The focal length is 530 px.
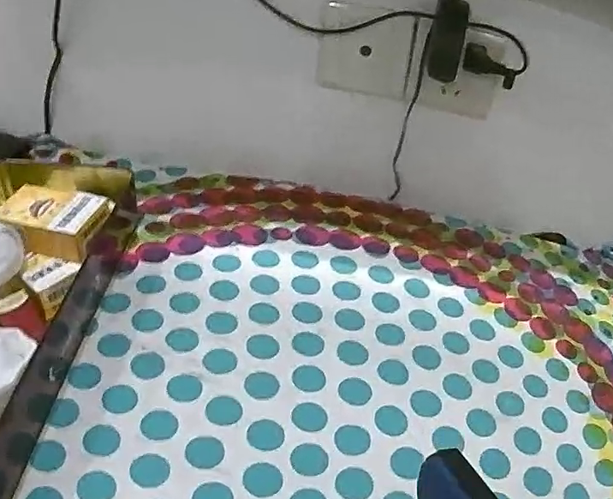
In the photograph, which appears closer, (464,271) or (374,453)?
(374,453)

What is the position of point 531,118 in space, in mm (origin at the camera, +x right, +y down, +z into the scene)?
(230, -132, 488)

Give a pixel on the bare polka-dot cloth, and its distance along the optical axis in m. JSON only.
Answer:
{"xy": [284, 405], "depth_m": 0.343}

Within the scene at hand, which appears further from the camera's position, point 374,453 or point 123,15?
point 123,15

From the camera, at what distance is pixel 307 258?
1.541 feet

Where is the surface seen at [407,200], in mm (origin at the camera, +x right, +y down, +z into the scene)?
(111, -54, 564)

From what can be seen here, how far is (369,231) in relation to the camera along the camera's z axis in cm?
51.2

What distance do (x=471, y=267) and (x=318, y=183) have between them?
0.603ft

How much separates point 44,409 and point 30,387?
3.4cm

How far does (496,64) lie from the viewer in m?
0.439

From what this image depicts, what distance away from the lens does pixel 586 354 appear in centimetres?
42.2

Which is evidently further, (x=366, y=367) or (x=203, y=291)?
(x=203, y=291)

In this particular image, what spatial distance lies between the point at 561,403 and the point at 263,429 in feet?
0.783

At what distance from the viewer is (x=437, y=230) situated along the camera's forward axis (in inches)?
21.02

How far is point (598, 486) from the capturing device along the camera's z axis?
1.037ft

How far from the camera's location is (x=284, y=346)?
1.261 feet

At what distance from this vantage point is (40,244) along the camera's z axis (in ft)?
1.192

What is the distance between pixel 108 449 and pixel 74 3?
0.435 metres
